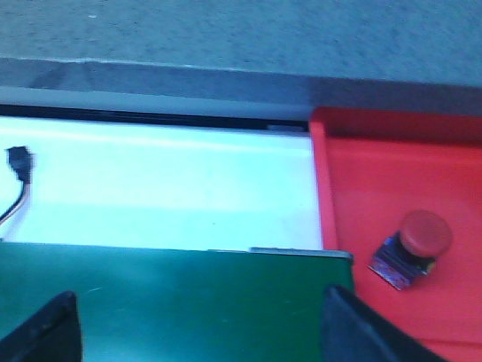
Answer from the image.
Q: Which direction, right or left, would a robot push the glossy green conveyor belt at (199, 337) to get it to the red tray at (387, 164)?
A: Right
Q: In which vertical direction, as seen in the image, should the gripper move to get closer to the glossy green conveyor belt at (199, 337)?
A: Down
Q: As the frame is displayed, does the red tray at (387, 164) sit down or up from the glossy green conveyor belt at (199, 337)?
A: Up
